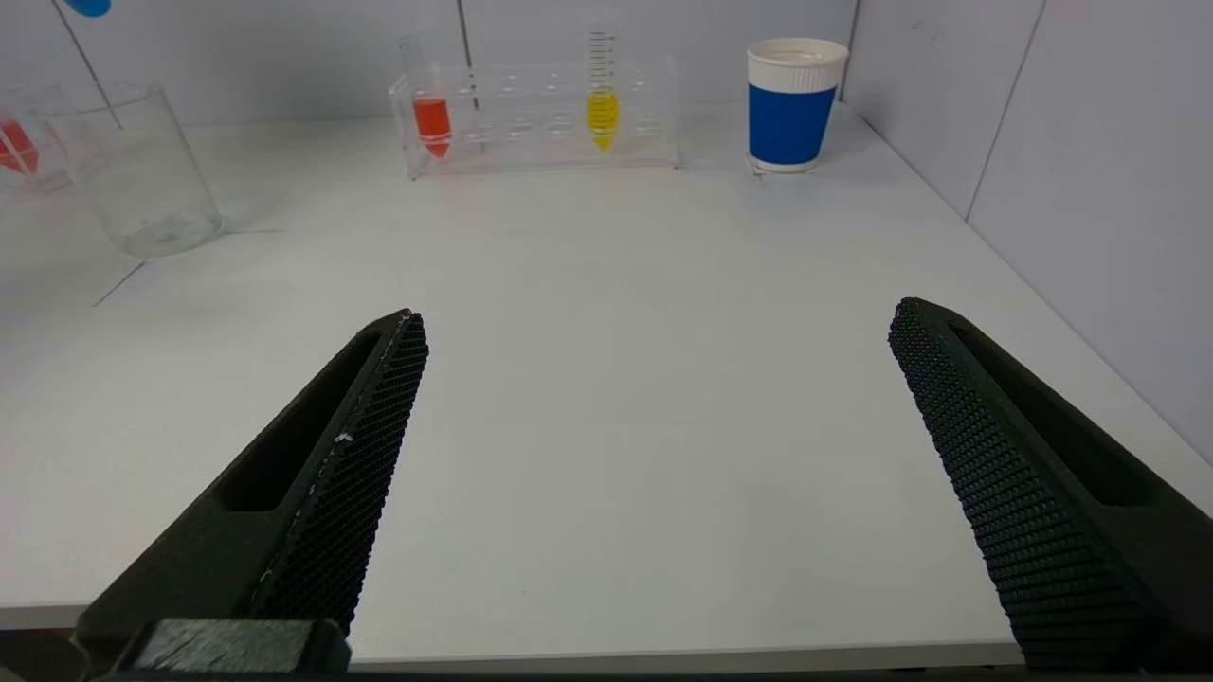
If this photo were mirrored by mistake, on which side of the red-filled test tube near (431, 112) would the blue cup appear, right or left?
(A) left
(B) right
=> (A) left
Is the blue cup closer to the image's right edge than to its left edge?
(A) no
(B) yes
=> (B) yes
